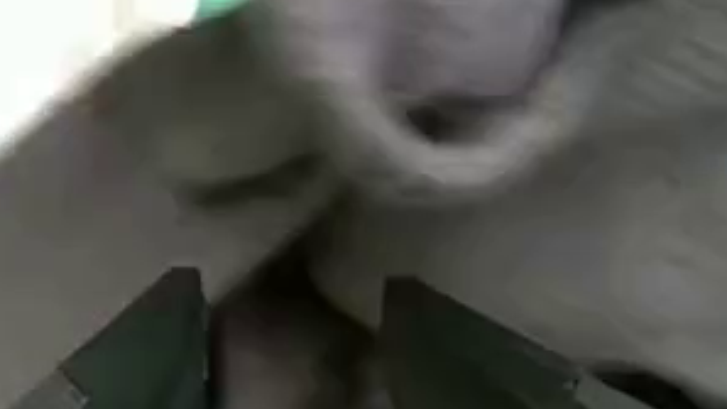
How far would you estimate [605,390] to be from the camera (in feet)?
0.252

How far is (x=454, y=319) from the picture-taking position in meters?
0.092

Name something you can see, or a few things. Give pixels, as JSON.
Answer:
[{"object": "dark grey towel", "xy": [529, 15]}]

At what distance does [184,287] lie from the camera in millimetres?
96

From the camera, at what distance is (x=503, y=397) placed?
0.075 metres

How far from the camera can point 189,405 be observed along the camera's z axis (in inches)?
3.44

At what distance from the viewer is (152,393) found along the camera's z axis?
0.069m
